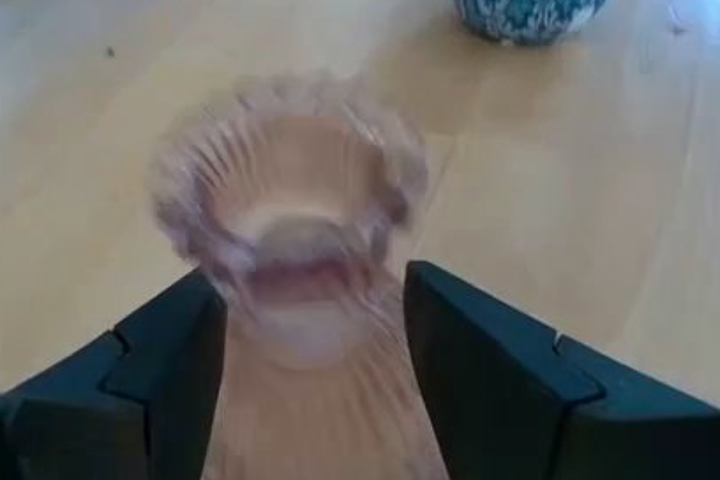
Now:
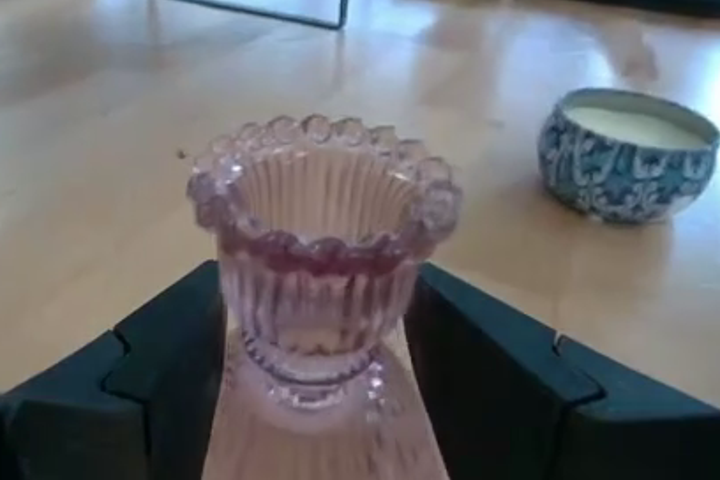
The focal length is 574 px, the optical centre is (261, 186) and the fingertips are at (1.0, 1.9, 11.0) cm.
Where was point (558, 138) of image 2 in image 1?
out of view
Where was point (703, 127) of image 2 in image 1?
out of view
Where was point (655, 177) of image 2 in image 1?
out of view
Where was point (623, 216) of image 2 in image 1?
[530, 37]
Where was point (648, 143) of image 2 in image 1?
out of view
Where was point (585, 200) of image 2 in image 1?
[493, 28]
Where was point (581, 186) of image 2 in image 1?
[486, 15]
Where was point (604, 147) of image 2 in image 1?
out of view
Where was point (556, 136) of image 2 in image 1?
out of view
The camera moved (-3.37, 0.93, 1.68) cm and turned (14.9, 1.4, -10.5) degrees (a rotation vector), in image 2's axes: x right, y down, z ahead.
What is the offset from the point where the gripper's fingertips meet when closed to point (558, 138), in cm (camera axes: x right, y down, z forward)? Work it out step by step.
Same point in image 1: out of view, so can't triangulate
Depth ≈ 22.9 cm
Right of the camera ≈ 12.0 cm
Down from the camera ≈ -1.9 cm
Offset = (right, down, depth) − fingertips = (12.0, -1.9, 22.9) − (1.0, 1.9, 11.0) = (11.0, -3.8, 11.9) cm
Between the fingers? no
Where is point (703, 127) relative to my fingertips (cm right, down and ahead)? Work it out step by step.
Same point in image 1: out of view, so can't triangulate
Depth ≈ 22.5 cm
Right of the camera ≈ 17.6 cm
Down from the camera ≈ -2.3 cm
Offset = (right, down, depth) − fingertips = (17.6, -2.3, 22.5) − (1.0, 1.9, 11.0) = (16.6, -4.2, 11.5) cm
Between the fingers? no
